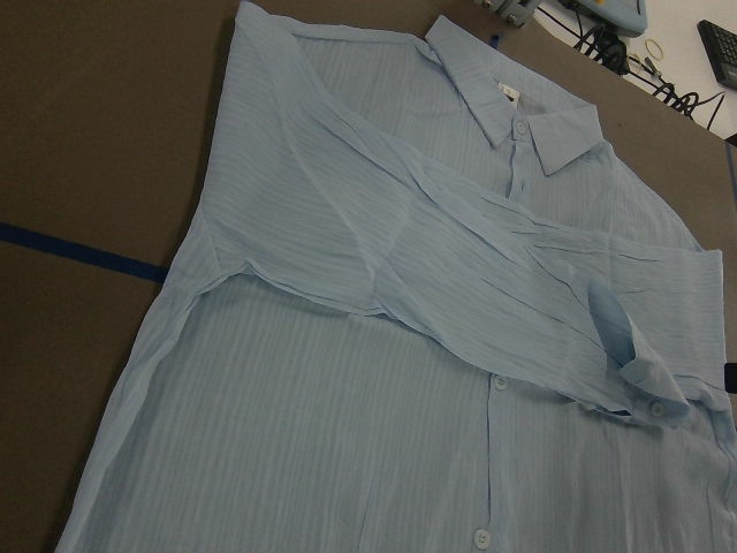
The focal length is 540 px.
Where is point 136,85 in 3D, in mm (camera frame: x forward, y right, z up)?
(349, -152, 127)

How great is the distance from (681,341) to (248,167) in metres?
0.445

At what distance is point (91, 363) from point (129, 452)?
0.051 meters

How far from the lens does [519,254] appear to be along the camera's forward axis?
465 mm

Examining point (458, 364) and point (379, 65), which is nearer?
point (458, 364)

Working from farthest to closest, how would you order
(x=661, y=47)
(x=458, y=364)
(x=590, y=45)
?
(x=661, y=47) > (x=590, y=45) > (x=458, y=364)

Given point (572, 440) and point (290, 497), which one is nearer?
point (290, 497)

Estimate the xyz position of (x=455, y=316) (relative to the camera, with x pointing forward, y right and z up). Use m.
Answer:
(0.408, 0.066, -0.028)

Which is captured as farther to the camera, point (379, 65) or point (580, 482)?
point (379, 65)

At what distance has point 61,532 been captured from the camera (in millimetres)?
257

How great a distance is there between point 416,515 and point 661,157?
51.9 centimetres

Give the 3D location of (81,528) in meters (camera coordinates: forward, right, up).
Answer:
(0.256, -0.138, -0.119)

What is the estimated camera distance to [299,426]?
0.327 metres

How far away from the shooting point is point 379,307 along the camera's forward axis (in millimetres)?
378

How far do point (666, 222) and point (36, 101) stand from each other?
59.3 centimetres

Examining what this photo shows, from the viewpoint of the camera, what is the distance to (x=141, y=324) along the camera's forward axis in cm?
30.4

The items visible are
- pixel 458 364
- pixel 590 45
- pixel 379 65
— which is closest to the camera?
pixel 458 364

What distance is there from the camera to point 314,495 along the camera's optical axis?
1.042ft

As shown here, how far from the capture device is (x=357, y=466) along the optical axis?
0.336m

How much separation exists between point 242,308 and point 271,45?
0.672 feet

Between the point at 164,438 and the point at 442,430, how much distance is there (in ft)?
0.602

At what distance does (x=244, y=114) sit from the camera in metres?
0.377

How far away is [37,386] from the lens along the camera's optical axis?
10.67 inches
